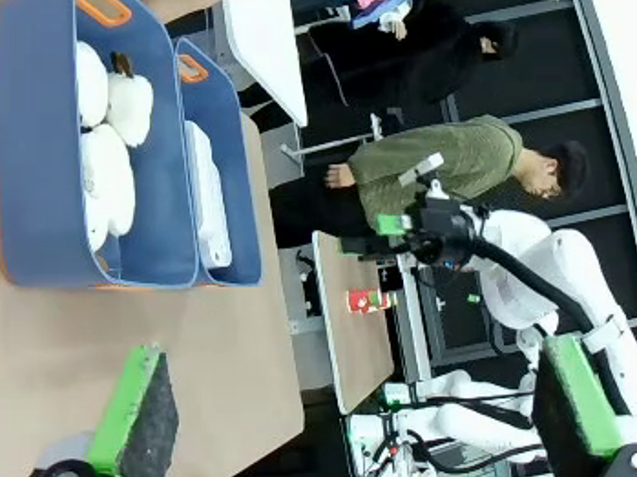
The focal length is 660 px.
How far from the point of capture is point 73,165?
0.467 meters

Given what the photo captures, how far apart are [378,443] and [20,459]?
197.7 cm

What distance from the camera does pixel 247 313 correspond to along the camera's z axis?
1019mm

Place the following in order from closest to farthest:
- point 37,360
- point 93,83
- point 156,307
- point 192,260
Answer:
point 37,360 → point 93,83 → point 192,260 → point 156,307

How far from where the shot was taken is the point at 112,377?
0.624 m

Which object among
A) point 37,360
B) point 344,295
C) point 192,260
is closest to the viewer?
point 37,360

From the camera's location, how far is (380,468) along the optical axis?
2293mm

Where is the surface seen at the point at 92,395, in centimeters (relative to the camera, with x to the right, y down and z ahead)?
(-21.0, 14.8, 58.2)

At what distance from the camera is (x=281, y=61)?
169.5 centimetres

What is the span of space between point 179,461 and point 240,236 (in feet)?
0.976

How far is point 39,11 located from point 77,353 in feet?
0.989

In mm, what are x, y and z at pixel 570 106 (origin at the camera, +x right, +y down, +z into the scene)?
(1590, -816, 3914)

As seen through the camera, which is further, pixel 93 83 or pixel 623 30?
pixel 623 30

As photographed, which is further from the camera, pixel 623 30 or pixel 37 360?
pixel 623 30

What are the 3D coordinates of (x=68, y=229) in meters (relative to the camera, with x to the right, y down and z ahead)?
(-0.184, -0.004, 0.465)

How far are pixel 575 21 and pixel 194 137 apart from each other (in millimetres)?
3823

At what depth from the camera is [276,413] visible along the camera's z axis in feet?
3.483

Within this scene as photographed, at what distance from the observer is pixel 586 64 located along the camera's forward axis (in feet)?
12.773

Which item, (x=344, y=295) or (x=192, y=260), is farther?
(x=344, y=295)

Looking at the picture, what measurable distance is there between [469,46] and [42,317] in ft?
8.375

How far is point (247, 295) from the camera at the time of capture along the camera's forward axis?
1.033 m

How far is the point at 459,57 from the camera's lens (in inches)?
108.68

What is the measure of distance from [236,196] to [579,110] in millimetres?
3598
